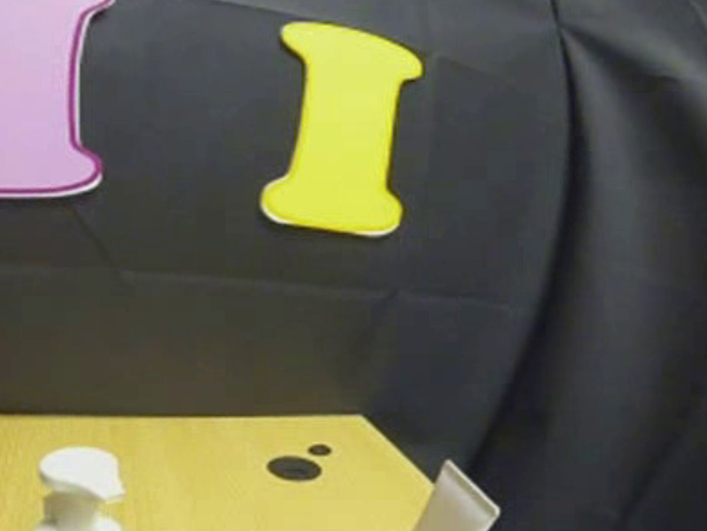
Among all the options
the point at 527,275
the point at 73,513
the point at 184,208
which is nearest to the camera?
the point at 73,513

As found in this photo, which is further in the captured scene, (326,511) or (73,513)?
(326,511)

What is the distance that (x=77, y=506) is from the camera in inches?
7.77

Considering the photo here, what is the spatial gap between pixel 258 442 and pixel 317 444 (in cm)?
6.9

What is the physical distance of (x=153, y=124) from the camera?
0.460 meters

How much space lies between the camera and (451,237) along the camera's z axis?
660 millimetres

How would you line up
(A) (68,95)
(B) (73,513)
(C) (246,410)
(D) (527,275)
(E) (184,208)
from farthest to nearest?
(D) (527,275)
(C) (246,410)
(E) (184,208)
(A) (68,95)
(B) (73,513)

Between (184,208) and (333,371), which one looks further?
(333,371)

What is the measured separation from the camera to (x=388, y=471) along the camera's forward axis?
56.6cm

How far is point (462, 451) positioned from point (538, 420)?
144 mm

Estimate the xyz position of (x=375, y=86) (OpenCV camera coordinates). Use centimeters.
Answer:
(4.7, -21.9, 55.5)

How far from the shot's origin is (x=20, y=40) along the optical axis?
14.87 inches

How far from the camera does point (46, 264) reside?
451mm

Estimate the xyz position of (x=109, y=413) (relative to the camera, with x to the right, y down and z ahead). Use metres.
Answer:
(-0.262, 0.181, 0.530)

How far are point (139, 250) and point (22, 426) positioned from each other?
24.5 centimetres

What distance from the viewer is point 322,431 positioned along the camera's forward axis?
0.632 metres

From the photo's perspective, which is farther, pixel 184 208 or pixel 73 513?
pixel 184 208

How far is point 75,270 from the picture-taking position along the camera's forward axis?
466 mm

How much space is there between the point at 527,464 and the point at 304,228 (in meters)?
0.532

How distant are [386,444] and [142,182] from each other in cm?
43.2

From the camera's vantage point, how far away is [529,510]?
2.447ft

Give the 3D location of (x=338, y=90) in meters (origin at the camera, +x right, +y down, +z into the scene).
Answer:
(0.007, -0.205, 0.537)

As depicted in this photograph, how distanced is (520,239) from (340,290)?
291 mm
